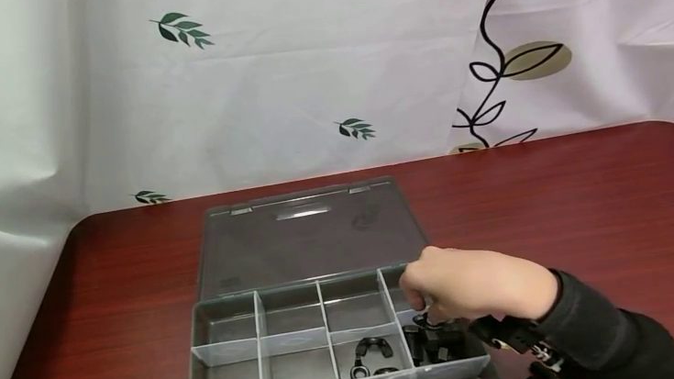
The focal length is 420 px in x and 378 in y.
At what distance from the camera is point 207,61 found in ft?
1.64

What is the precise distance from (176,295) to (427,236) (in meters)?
0.35

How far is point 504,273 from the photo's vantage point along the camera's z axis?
12.62 inches

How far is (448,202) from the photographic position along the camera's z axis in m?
0.65

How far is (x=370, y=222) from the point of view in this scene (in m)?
0.78

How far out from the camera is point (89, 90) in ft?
1.66

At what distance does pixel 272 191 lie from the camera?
2.296 feet

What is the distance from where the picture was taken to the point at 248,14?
1.533 feet

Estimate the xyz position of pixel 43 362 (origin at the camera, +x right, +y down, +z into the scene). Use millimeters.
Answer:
(-361, 236, 489)

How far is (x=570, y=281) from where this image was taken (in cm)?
31.0

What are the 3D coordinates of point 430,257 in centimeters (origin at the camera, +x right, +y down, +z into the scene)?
(7.8, 6.3, 36.3)

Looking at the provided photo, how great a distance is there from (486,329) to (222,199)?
471mm

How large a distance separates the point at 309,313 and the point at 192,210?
0.929 ft

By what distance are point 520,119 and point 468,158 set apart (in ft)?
0.32

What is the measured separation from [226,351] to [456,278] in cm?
27.6

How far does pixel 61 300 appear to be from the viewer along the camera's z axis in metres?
0.56

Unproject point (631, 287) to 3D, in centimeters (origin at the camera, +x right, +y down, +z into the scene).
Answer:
(31.1, 11.6, 47.5)

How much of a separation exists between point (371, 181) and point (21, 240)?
47.1 centimetres
